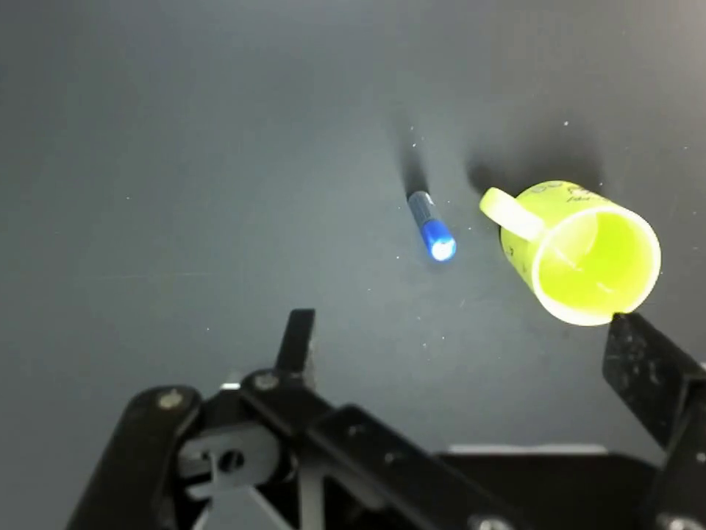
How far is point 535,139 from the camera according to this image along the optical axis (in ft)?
1.407

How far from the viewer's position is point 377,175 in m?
0.439

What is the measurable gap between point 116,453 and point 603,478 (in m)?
0.083

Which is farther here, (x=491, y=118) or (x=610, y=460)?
(x=491, y=118)

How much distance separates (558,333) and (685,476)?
43.4 cm

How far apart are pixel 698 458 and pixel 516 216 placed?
0.303 metres

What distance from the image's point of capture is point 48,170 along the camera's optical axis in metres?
0.439

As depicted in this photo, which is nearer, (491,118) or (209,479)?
(209,479)

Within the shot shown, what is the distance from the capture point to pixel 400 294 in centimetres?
47.6

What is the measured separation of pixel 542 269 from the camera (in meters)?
0.454

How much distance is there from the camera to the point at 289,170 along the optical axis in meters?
0.438

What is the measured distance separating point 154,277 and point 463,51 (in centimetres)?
31.5

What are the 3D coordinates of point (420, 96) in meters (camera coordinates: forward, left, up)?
(0.418, -0.052, 0.130)

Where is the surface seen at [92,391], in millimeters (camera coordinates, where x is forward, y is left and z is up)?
(511, 244, -119)

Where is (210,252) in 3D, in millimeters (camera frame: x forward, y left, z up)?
(463, 121, 10)

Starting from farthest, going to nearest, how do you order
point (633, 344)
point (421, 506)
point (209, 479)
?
point (633, 344) → point (209, 479) → point (421, 506)

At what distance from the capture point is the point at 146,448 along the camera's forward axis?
9.4 cm

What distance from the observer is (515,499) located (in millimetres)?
84

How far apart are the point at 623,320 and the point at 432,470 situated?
9.6 cm

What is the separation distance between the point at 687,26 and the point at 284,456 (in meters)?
0.449

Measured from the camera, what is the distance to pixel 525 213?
0.376 metres

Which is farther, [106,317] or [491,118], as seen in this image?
[106,317]

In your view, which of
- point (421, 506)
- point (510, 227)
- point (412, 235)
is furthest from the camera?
point (412, 235)
